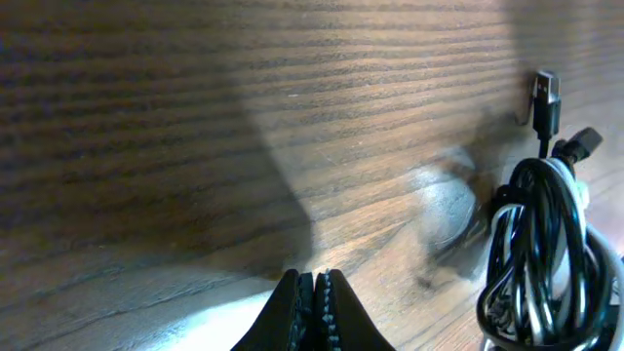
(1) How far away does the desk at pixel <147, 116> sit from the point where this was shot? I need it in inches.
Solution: Approx. 2.5 in.
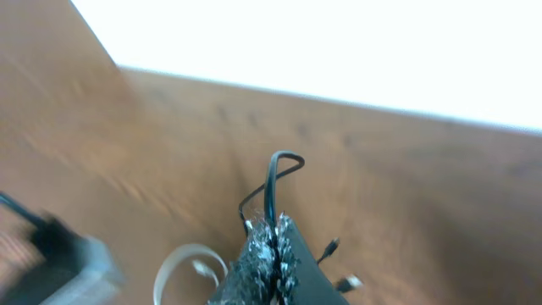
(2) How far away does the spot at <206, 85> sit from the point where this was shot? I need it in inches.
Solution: Approx. 27.4 in.
